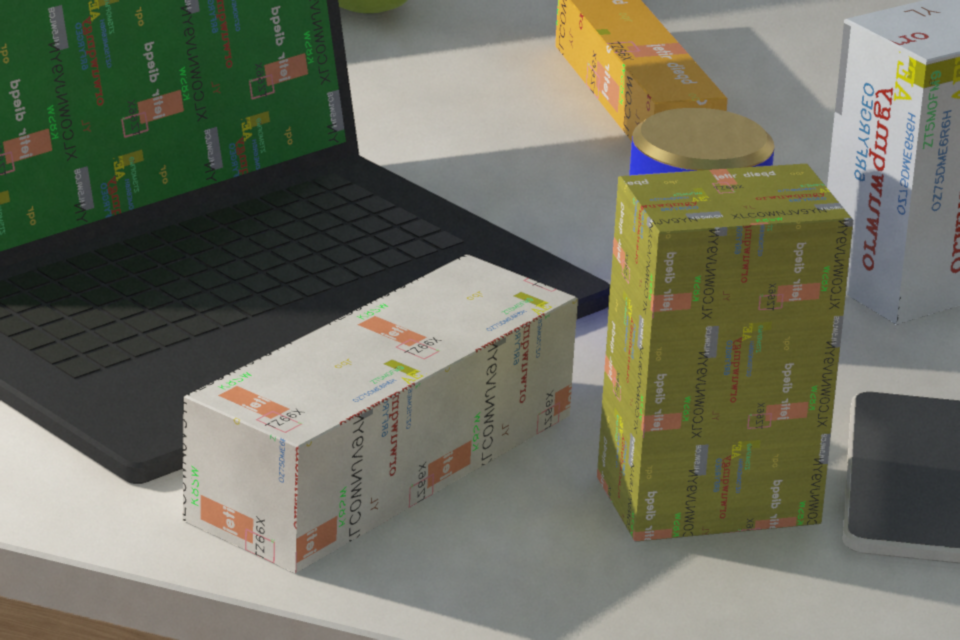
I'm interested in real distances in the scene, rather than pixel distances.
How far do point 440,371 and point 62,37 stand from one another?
0.339m

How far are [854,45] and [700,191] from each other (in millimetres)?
259

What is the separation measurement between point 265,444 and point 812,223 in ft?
0.886

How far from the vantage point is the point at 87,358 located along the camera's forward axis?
69.55 inches

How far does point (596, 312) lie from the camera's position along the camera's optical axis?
186.7 cm

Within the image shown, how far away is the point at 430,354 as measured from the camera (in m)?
1.667

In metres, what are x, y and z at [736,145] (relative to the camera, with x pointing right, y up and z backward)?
(0.132, 0.090, -1.800)

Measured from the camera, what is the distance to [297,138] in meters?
1.976

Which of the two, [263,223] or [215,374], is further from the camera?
[263,223]

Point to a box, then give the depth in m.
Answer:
(376, 411), 1.621 m

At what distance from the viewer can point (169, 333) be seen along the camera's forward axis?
1.793 m

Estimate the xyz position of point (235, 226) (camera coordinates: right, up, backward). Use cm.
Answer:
(-13.4, 5.1, -191.1)

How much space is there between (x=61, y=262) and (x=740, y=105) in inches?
18.75

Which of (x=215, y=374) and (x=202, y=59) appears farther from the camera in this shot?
(x=202, y=59)

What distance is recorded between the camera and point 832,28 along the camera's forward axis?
224.6 centimetres

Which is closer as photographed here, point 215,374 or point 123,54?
point 215,374

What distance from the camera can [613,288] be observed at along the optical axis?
5.426 ft

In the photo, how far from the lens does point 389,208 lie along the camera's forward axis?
6.372ft
